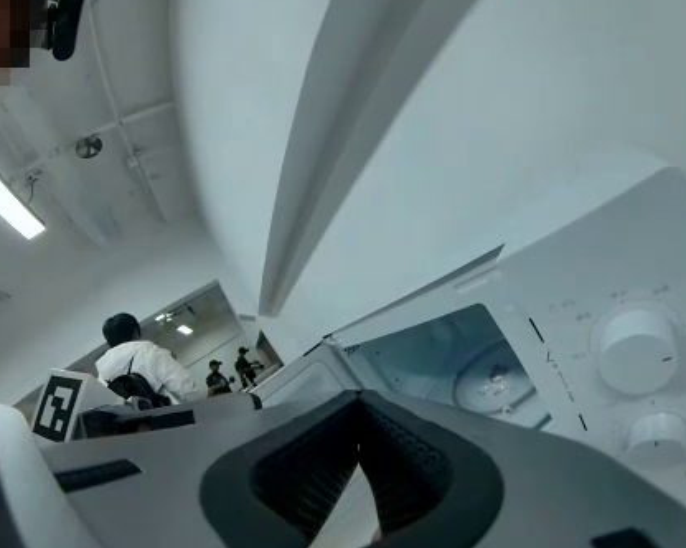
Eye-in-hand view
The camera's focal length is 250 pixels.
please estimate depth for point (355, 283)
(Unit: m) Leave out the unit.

1.06

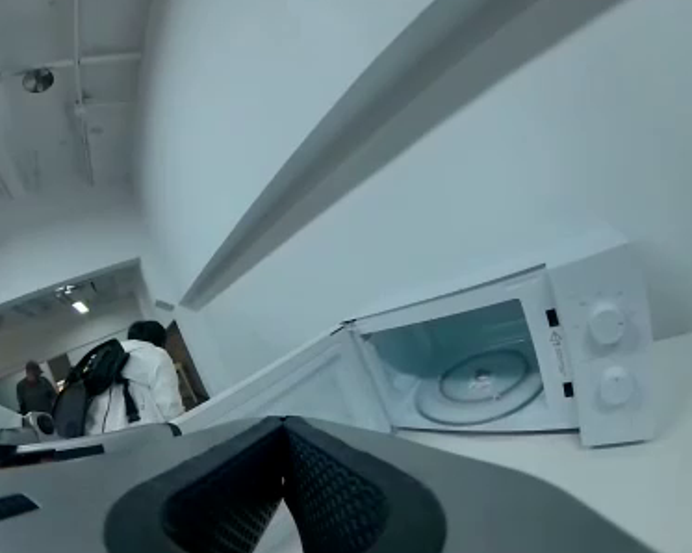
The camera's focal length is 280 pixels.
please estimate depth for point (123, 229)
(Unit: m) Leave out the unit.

2.39

